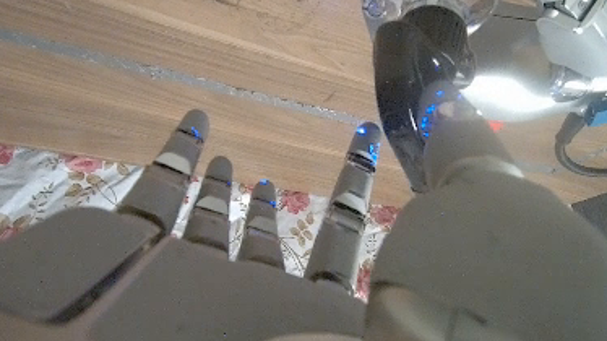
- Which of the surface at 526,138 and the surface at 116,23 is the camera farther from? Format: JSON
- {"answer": "surface at 526,138"}
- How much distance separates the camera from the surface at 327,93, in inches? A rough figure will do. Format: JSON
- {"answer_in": 18}
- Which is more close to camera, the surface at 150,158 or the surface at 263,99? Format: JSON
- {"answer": "surface at 263,99"}
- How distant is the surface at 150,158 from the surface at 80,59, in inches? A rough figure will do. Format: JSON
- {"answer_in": 8}
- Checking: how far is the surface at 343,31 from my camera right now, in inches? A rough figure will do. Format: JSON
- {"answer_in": 14}
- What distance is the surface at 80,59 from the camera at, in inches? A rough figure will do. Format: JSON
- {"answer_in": 16}
